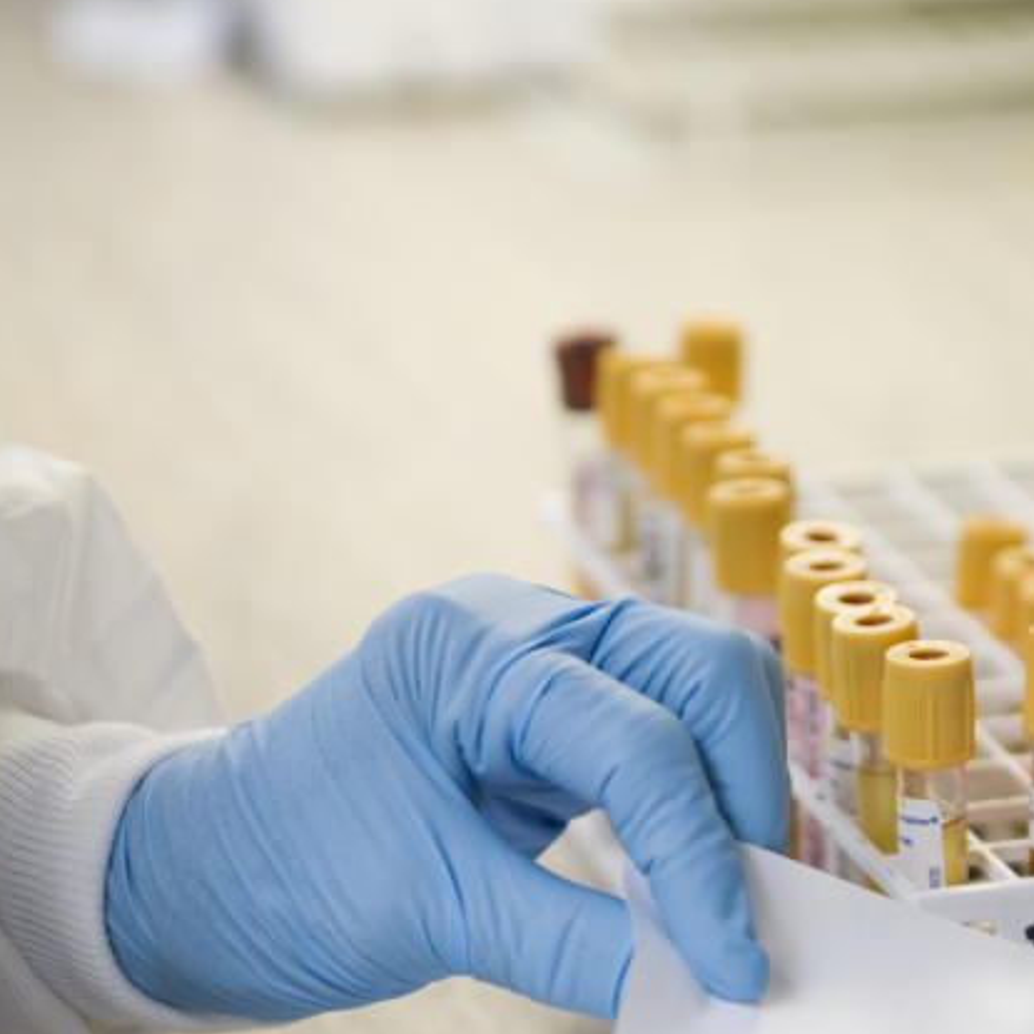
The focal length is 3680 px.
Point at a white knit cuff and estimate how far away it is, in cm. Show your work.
Location: (66, 853)
Opposite edges: (31, 716), (103, 1025)
Size in the image = sqrt((103 - 31)^2 + (1025 - 716)^2) = 317 px
True size ≈ 6.4 cm
Distance = focal length * true size / size in the image = 3680 * 6.4 / 317 = 74.3 cm
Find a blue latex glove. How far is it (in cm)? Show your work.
Location: (462, 811)
Opposite edges: (108, 905), (781, 726)
Size in the image = sqrt((781 - 108)^2 + (905 - 726)^2) = 696 px
True size ≈ 13.6 cm
Distance = focal length * true size / size in the image = 3680 * 13.6 / 696 = 71.9 cm
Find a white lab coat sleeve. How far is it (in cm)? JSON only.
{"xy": [11, 748], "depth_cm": 75.5}
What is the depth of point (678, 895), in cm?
67.7
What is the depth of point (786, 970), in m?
0.685
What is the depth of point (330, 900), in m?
0.724
